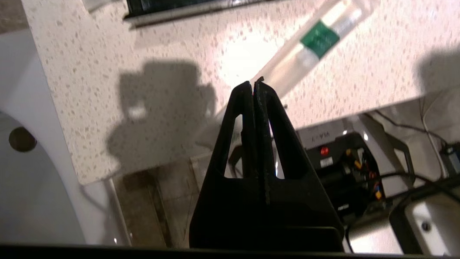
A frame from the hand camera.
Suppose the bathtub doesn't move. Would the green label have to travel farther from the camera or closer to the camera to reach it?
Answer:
farther
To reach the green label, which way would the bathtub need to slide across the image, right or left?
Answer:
right
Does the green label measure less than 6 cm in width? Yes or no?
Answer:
Yes
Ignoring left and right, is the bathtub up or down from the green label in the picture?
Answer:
down
